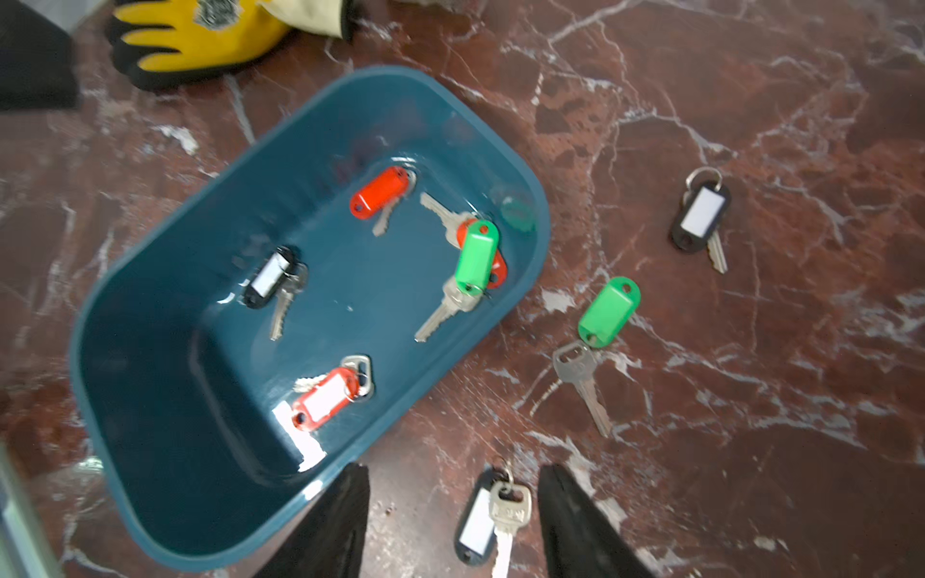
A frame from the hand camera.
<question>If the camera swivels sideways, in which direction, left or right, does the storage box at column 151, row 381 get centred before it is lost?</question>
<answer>left</answer>
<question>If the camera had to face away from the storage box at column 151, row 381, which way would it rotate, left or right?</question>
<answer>right</answer>
